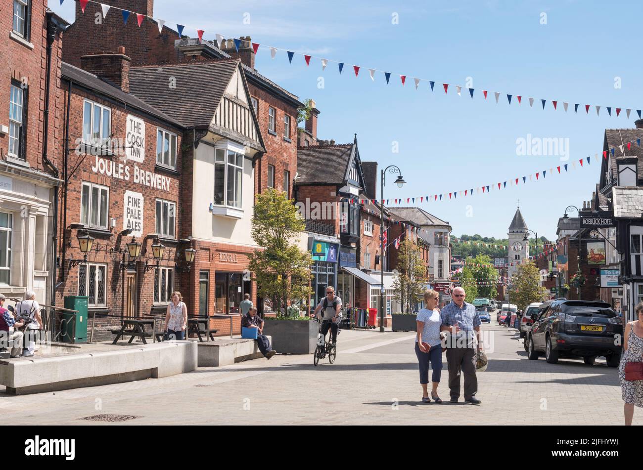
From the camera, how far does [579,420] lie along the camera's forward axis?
32.3 ft

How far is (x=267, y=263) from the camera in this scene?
25875 mm

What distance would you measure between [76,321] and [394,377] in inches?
391

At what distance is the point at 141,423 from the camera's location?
9.12m

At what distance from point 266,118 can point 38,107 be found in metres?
16.1

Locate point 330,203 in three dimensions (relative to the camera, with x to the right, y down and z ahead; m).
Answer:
(0.52, -1.79, 42.81)

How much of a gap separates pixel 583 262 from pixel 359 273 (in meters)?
25.3

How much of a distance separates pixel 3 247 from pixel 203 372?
23.0 ft

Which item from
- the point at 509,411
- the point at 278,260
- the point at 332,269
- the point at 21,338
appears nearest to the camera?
the point at 509,411

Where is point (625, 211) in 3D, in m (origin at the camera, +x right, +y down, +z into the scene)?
(16.29, -1.25, 40.03)

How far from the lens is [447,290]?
250 feet

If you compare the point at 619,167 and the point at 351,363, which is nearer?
the point at 351,363

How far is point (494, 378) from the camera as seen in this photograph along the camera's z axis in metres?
16.1

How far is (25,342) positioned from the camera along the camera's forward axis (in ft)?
50.9

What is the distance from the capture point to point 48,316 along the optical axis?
20469mm

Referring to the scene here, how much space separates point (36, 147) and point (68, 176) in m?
1.51

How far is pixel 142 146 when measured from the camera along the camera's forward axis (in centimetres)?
2533

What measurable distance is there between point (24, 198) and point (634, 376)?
1622 centimetres

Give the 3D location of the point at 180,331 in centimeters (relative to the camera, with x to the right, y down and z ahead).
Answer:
(-348, 238, 1839)

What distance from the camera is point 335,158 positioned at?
145ft
